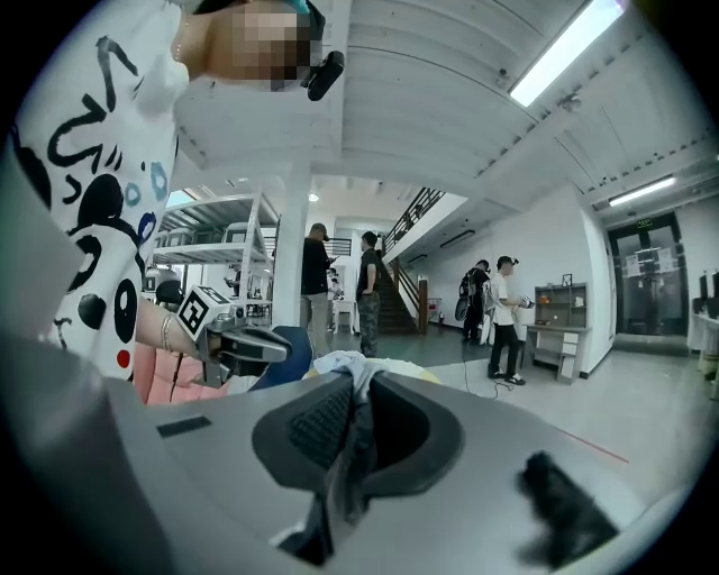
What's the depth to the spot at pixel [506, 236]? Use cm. 271.0 centimetres
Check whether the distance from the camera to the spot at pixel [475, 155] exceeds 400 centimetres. No
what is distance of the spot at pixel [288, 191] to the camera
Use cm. 163.3 centimetres
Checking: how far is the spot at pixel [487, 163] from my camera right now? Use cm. 167.7 centimetres
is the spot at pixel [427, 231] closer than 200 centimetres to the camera No
